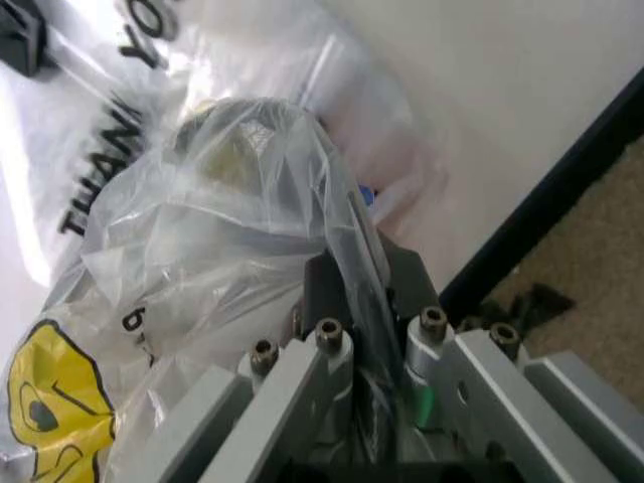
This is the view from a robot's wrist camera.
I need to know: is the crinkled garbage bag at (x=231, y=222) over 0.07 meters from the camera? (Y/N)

Y

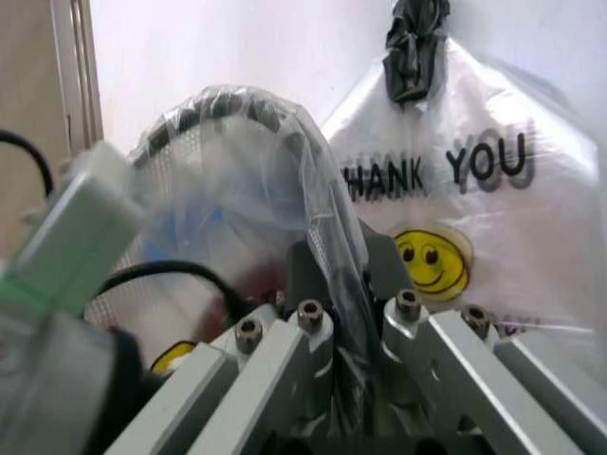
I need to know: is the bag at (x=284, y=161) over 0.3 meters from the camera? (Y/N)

N

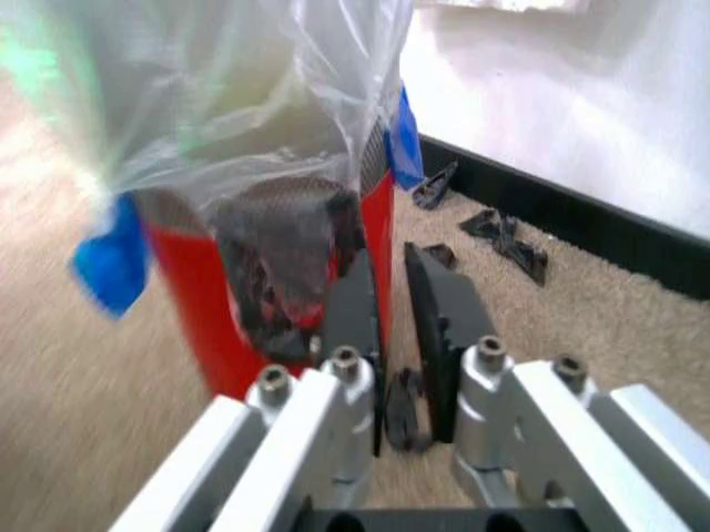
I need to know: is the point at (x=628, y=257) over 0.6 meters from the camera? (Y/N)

N

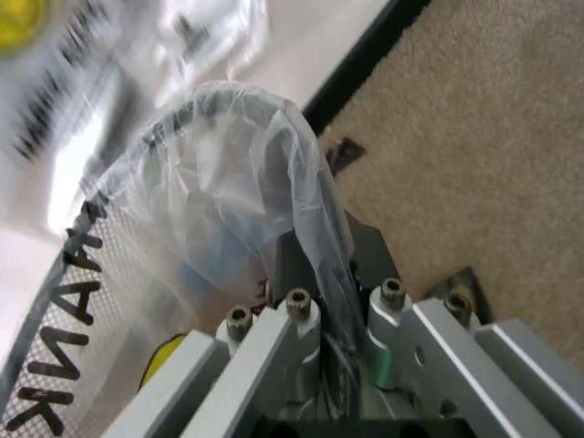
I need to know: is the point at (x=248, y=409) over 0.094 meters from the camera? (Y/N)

N

